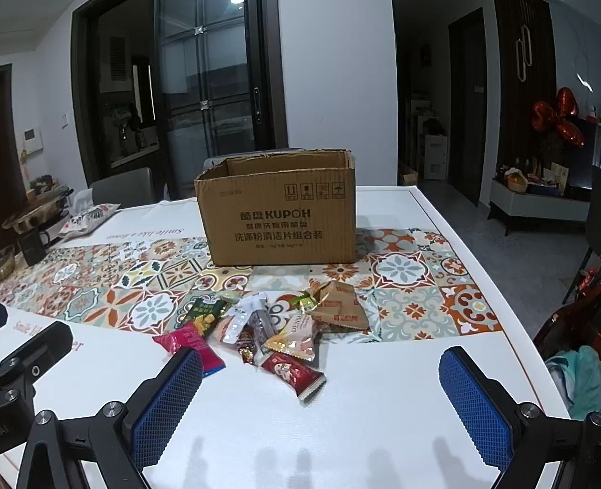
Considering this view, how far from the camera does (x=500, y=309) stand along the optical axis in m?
0.300

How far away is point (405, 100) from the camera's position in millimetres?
3514

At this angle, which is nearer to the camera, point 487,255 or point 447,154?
point 487,255

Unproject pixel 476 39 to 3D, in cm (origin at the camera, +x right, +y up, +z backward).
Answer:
(168.2, 209.6, -191.2)

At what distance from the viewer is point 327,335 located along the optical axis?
31.1 cm

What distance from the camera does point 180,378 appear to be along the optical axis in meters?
0.089

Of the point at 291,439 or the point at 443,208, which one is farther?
the point at 443,208

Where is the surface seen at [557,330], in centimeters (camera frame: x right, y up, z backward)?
(40.8, -13.0, -30.7)

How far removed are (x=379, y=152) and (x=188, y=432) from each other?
1523 millimetres

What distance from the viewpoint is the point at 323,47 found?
1.234 metres

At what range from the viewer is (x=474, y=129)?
2.465 meters

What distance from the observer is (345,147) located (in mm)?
1480

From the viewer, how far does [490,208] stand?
2244 mm

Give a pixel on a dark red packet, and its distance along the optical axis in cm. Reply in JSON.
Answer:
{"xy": [293, 373], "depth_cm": 24.6}

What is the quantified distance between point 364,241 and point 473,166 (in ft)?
9.244

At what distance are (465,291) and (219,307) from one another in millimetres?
331

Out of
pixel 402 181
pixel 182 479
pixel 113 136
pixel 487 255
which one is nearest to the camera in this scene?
pixel 182 479

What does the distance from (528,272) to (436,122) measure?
2487 mm
